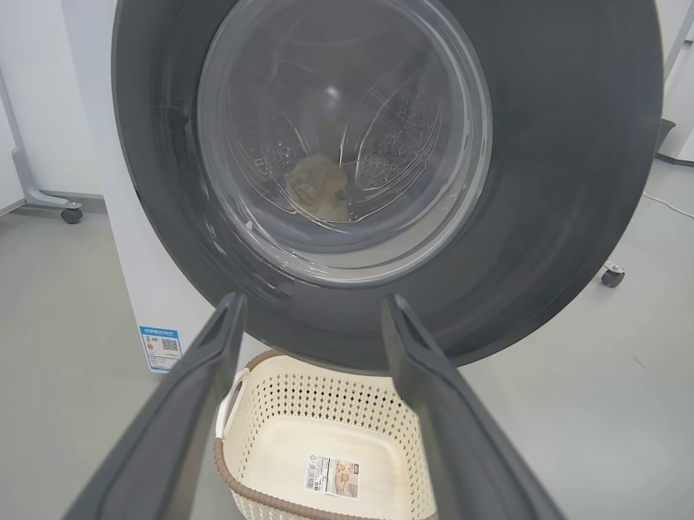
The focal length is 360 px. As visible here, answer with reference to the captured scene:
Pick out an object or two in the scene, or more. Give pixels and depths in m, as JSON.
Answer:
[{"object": "clothes", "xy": [316, 187], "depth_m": 0.477}]

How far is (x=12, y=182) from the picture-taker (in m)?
1.09

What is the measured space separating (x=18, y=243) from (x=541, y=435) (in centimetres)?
147.6

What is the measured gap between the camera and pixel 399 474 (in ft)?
1.82

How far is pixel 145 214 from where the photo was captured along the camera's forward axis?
42.1cm

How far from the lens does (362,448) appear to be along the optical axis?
0.59 m

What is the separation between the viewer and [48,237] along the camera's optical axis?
3.471 ft

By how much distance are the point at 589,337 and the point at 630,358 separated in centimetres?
8.9

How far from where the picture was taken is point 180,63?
345 mm

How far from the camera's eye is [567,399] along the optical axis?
735 mm

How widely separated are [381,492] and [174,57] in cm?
63.0

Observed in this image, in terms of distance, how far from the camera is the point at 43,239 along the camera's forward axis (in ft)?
3.41

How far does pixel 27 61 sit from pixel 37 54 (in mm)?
49

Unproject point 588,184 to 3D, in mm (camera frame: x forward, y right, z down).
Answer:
(263, 171, -54)

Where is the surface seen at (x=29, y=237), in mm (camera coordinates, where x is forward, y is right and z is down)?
(1044, -1050, -74)

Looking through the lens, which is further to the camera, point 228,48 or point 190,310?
point 190,310

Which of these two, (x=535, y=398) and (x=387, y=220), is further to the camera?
(x=535, y=398)

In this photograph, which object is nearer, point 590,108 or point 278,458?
point 590,108
